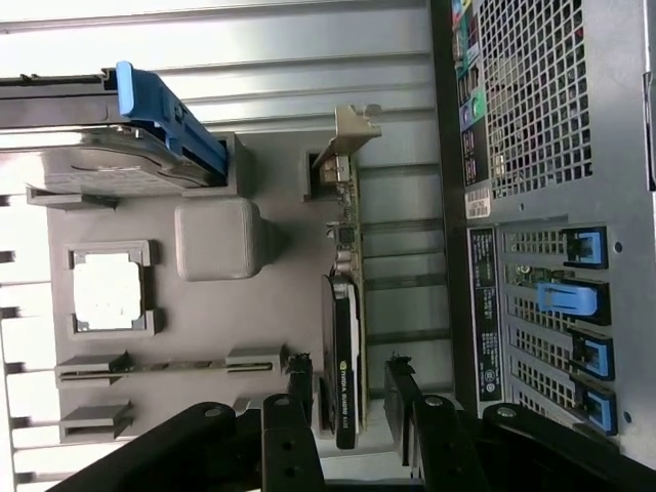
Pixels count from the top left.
Find the real distance, not the image one, between the spot at 343,57 and the spot at 69,239. I need it in m. -> 0.232 metres
Find the real distance, not the image one, between the spot at 298,147 and the spot at 197,236. I need it in m. -> 0.157 metres
Find the real distance, not the image one, between the spot at 51,118 and the spot at 490,89. I need it in m. -> 0.210 metres
